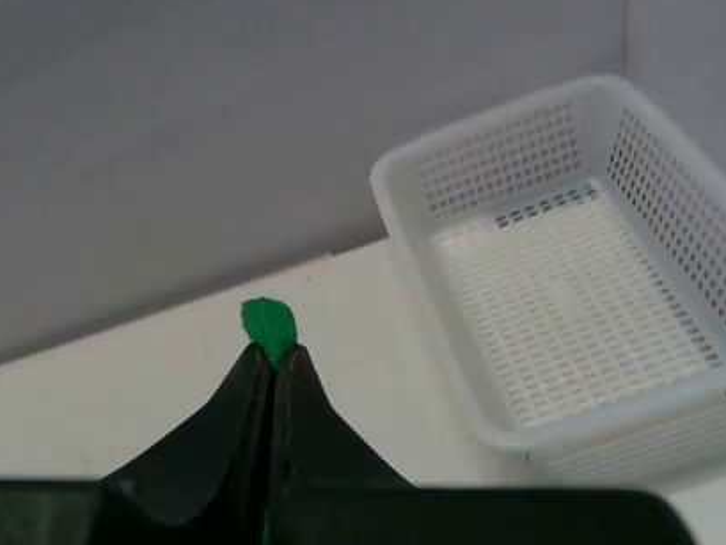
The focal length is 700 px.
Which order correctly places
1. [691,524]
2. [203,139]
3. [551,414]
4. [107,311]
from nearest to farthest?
[691,524] < [551,414] < [203,139] < [107,311]

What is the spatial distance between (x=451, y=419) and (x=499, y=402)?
45mm

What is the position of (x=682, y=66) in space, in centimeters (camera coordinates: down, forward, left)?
(-17.1, 59.9, -26.4)

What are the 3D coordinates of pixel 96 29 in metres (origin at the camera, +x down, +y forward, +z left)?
(-0.203, 0.565, 0.222)

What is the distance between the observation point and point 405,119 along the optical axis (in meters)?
0.699

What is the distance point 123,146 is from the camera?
65.0 centimetres

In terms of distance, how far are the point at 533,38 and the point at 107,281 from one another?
20.22 inches

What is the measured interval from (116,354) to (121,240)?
5.52 inches

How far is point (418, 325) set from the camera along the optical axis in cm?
69.8

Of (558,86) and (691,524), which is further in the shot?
(558,86)

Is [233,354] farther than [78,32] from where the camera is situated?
Yes

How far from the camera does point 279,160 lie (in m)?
0.702

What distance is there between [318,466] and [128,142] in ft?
2.048

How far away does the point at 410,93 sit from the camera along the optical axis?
2.226 feet

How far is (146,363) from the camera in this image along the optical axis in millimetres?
761

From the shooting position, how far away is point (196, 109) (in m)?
0.638

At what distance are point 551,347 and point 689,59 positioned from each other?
0.867 ft

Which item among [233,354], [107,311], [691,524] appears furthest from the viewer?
[107,311]

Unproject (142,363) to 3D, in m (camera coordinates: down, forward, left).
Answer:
(0.102, 0.762, 0.247)

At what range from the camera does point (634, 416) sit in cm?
47.8

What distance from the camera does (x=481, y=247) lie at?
2.413 feet

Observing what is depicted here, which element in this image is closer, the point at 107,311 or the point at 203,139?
the point at 203,139

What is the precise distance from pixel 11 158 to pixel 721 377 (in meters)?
0.617
